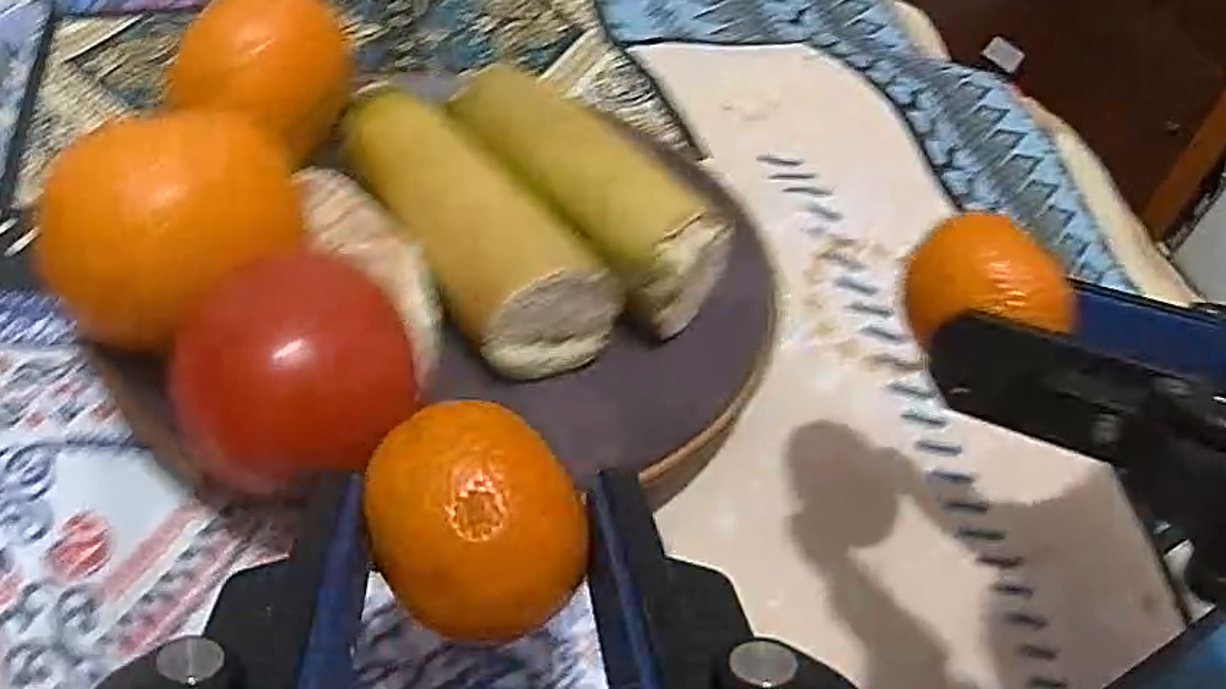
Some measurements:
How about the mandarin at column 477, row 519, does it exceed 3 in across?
No.
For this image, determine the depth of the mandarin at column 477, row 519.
The mandarin at column 477, row 519 sits about 104 mm away.
